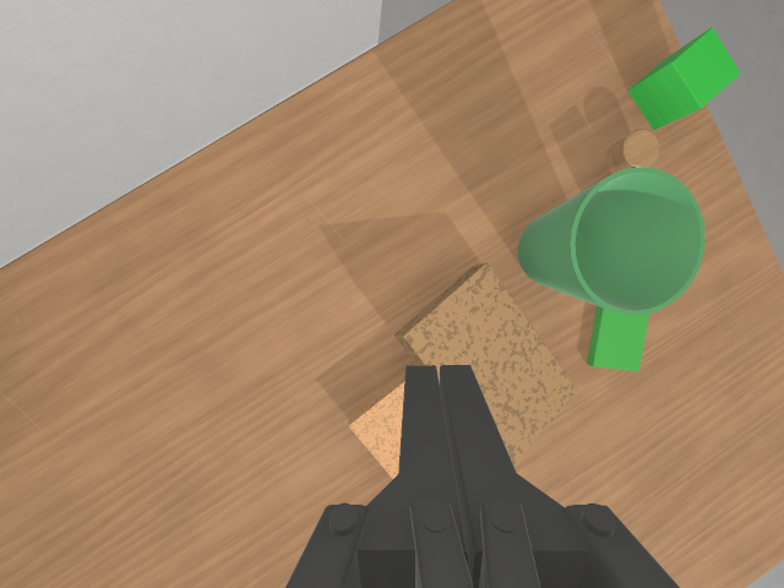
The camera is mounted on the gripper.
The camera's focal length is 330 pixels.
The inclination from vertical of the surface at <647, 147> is 90°.
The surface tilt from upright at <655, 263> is 9°.
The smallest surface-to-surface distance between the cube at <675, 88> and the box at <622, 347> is 6 inches.
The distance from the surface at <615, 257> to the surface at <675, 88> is 5 inches.
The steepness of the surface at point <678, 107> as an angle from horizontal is 90°.
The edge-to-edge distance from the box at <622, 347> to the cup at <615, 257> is 1 inch.
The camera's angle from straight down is 8°.
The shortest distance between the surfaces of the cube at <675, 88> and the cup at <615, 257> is 4 inches.
